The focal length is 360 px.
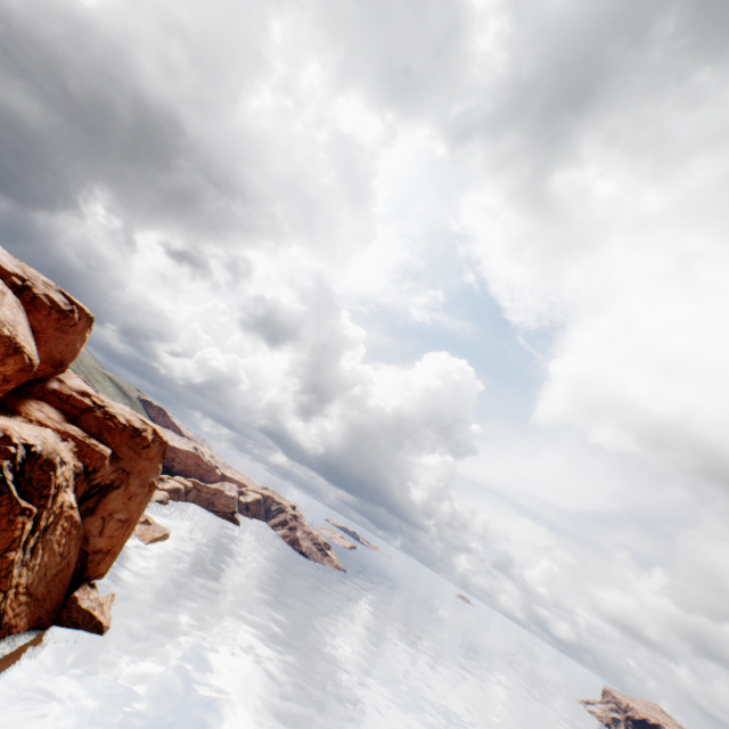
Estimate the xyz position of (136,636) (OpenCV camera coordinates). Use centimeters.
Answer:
(-2639, 3140, 4212)

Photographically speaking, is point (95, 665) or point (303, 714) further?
point (303, 714)

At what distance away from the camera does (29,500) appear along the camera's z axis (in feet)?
102

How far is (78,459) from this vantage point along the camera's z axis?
1681 inches

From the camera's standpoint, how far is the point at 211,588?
64.6 meters

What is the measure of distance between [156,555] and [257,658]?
26790 millimetres

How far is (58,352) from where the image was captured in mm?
42344

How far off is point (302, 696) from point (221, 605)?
19.9m

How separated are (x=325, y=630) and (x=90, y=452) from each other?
60017 millimetres

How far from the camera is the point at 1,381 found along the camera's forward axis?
32.1 m

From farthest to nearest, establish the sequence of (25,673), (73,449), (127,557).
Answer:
(127,557) > (73,449) > (25,673)

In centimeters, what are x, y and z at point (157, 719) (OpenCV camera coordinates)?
(-1884, 3234, 3322)

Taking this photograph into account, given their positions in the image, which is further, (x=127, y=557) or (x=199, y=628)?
(x=127, y=557)

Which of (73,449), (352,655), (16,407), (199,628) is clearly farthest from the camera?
(352,655)

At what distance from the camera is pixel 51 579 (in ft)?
123

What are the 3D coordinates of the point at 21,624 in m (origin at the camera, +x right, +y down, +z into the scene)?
(-31.59, 23.94, 33.53)

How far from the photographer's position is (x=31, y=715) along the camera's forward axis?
2741 cm

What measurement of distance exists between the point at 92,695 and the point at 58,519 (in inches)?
629

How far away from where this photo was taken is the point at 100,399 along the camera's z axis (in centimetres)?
4981

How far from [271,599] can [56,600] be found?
46.4 metres

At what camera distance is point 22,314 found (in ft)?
117

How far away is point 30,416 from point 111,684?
28.5 meters

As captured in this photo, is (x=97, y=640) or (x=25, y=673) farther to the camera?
(x=97, y=640)
